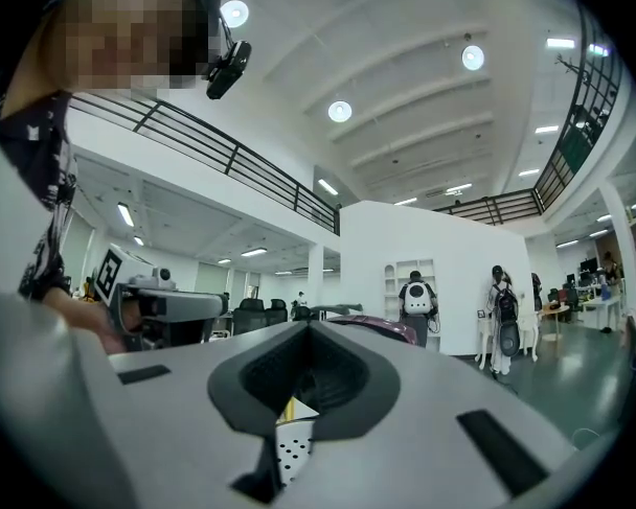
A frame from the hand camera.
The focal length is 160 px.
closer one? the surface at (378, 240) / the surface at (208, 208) the surface at (208, 208)
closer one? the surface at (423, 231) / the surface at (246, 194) the surface at (246, 194)
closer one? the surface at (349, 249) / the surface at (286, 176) the surface at (286, 176)
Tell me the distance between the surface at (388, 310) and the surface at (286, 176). about 11.4 feet
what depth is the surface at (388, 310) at about 9.4 feet
